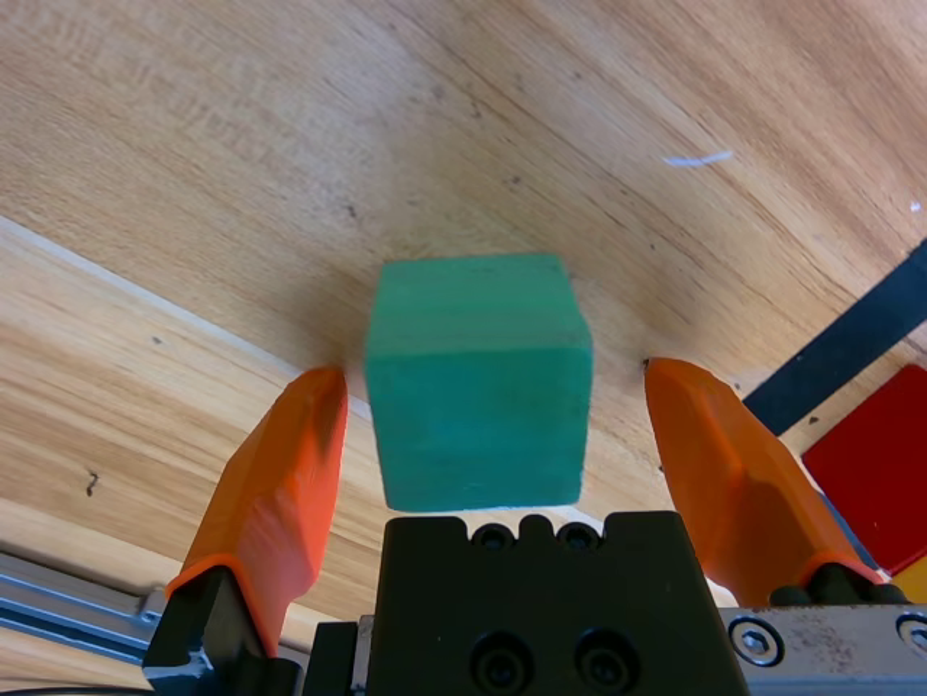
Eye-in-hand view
> Find the distance between the green cube and the camera. (Unit: inches) Just the number.
3.9
> What's the actual width across the green cube in inches? Just the number.
1.6
